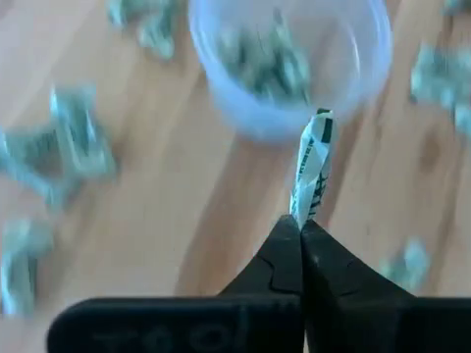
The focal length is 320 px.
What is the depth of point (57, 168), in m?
0.202
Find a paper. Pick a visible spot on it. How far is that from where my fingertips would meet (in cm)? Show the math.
Where the fingertips would meet: pixel (300, 235), depth ≈ 11.0 cm
Paper: pixel (27, 234), depth ≈ 19.3 cm
Forward = object depth - fingertip depth = 19.3 - 11.0 = 8.3 cm
Right of the fingertips ≈ -16.0 cm
Down from the fingertips ≈ 1.5 cm
Total distance = sqrt(forward^2 + right^2 + down^2) = sqrt(8.3^2 + (-16.0)^2 + 1.5^2) = 18.1 cm
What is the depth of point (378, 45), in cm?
17.2
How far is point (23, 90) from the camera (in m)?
0.210
